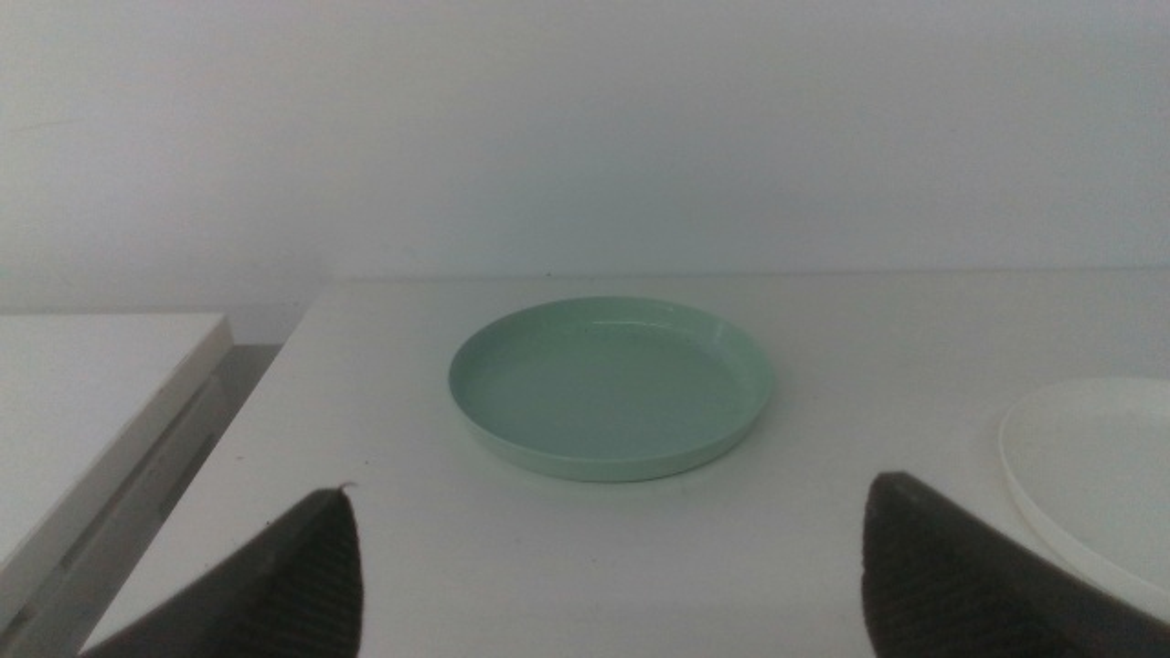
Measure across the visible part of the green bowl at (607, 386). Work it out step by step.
Physical size ≈ 18.0 cm
Opposite edges: (450, 389), (772, 389)
Size in pixels = 772 − 450 = 322 px
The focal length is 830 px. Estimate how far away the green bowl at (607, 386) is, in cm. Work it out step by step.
Depth = focal length × physical size ÷ size in pixels = 830 × 18.0 ÷ 322 = 46.4 cm
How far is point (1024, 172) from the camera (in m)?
0.60
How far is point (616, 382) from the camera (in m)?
0.49
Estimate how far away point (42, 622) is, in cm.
37.0
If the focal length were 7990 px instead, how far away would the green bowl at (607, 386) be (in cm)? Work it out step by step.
Depth = focal length × physical size ÷ size in pixels = 7990 × 18.0 ÷ 322 = 446.6 cm
